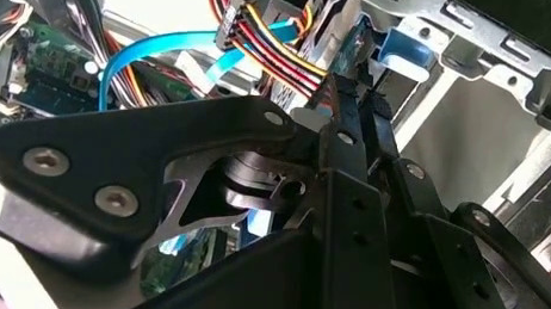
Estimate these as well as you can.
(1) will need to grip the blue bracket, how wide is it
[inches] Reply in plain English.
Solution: The blue bracket measures 0.5 inches across.
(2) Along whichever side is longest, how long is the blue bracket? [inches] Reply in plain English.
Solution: The longest measurement of the blue bracket is around 0.7 inches.
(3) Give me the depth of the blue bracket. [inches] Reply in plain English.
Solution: The depth of the blue bracket is 5.9 inches.
